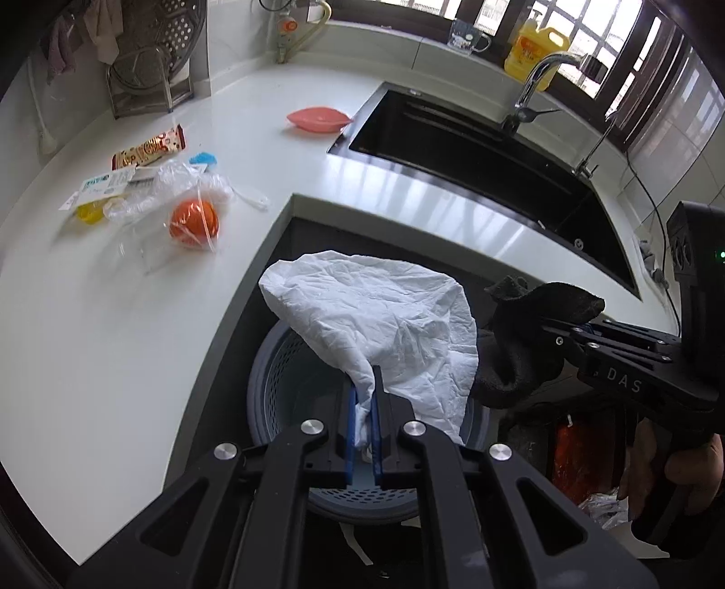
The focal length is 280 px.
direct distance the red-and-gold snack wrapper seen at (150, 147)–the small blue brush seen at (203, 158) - 0.096 m.
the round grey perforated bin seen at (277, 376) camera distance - 0.286 m.
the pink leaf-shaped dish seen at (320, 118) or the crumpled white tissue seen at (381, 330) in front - The crumpled white tissue.
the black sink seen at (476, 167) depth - 0.639 m.
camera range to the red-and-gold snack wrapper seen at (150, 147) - 0.253 m.
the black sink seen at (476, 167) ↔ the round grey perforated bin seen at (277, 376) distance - 0.696 m.
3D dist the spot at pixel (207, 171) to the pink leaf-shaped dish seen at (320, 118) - 0.195 m.
